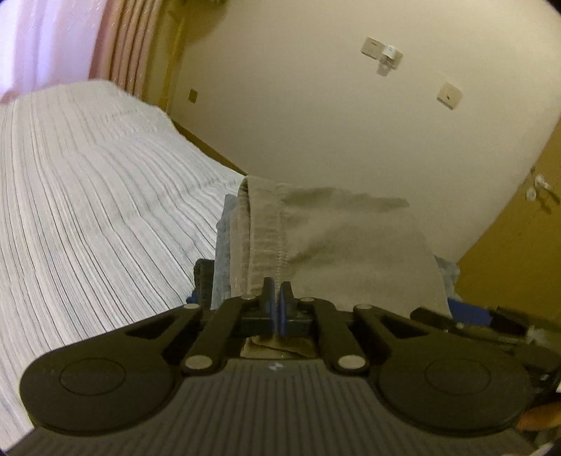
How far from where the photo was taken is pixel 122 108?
594 mm

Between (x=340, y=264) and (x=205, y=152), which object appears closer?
(x=340, y=264)

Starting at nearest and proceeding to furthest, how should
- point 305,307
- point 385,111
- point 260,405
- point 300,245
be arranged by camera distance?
point 260,405 → point 305,307 → point 300,245 → point 385,111

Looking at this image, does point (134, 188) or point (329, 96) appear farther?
point (329, 96)

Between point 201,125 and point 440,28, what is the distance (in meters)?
1.681

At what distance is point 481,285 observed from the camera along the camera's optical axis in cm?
89.4

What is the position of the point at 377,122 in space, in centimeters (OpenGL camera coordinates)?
(47.4, 47.6, -109.7)

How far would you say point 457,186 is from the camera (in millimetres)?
966

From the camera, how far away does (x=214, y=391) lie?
0.155ft

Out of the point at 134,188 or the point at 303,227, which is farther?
the point at 134,188

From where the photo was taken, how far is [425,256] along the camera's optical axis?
231 millimetres

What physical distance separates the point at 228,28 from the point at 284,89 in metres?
0.639

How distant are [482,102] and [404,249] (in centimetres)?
105.8

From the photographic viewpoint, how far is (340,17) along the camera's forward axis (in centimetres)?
95.8

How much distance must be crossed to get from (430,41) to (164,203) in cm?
120.3

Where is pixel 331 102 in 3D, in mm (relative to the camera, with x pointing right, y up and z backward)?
(276, 611, -1192)

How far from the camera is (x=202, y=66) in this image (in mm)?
1579

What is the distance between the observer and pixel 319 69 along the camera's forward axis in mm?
1151

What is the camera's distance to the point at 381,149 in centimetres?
113.7

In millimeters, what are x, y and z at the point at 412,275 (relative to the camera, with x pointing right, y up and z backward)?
(123, -46, -211)

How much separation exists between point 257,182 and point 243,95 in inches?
58.23

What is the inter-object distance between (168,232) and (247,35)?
1480 mm

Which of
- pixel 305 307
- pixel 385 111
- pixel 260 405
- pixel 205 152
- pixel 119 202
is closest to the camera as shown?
pixel 260 405
